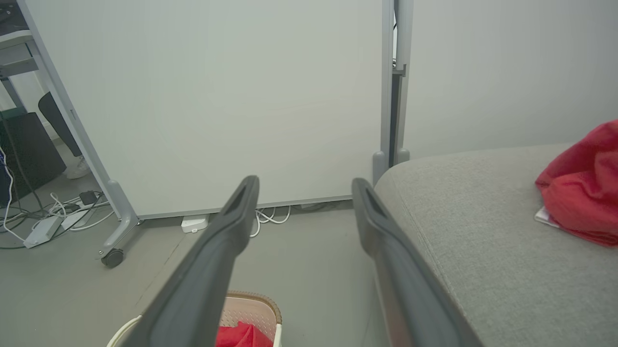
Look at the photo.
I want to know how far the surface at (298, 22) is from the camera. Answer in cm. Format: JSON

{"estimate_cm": 61.3}

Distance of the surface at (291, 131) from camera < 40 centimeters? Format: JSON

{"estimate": false}

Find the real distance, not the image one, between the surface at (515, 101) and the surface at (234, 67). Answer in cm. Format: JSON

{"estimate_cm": 84.2}

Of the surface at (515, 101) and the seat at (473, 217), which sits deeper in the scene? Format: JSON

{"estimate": "surface at (515, 101)"}

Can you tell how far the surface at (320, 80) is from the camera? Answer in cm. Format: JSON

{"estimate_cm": 67.9}

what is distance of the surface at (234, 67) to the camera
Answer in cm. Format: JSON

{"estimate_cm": 66.7}

